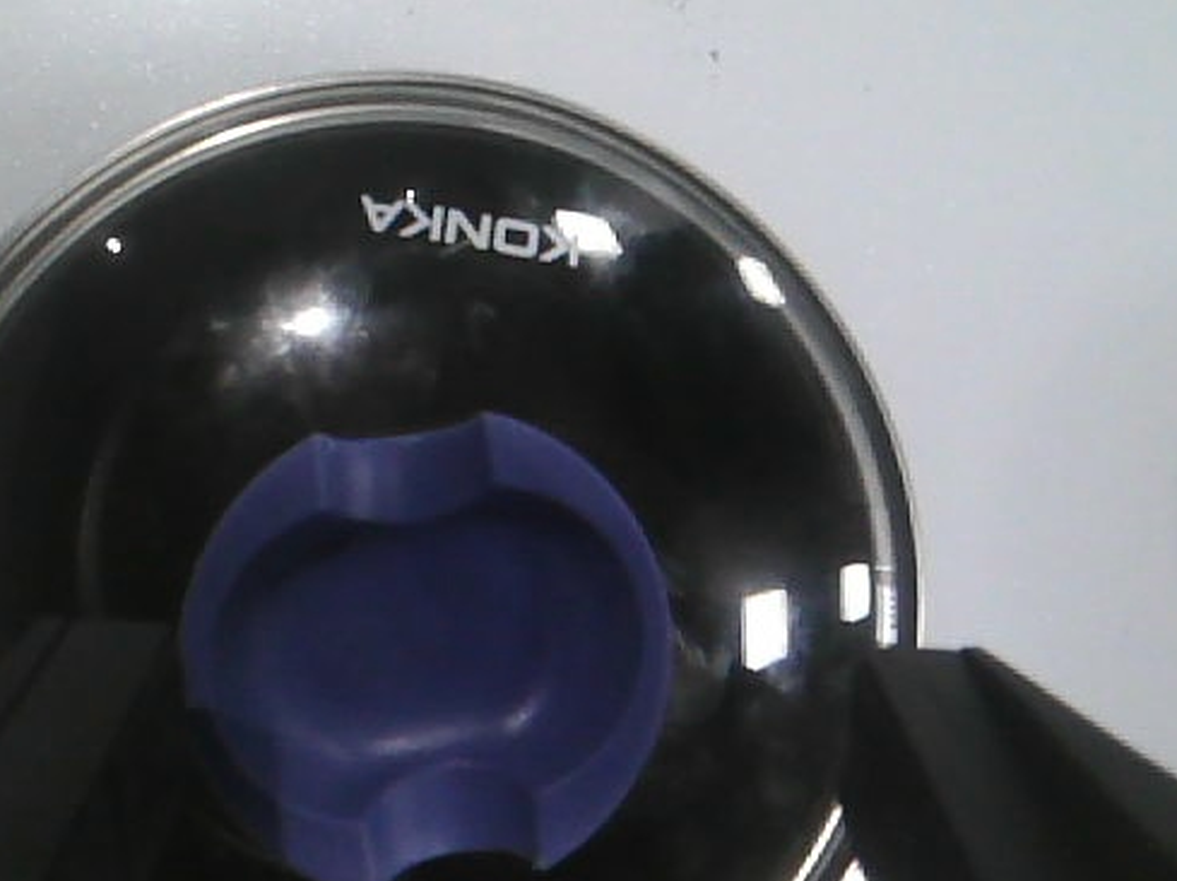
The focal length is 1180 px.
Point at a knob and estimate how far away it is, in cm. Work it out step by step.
Position in the image: (429, 643)
Opposite edges: (390, 440), (465, 852)
Size in pixels = sqrt((465 - 390)^2 + (852 - 440)^2) = 419 px
Physical size: about 5.3 cm
Depth = focal length * physical size / size in pixels = 1180 * 5.3 / 419 = 14.9 cm
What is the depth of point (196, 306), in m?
0.19
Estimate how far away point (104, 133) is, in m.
0.28
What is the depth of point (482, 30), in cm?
28.9
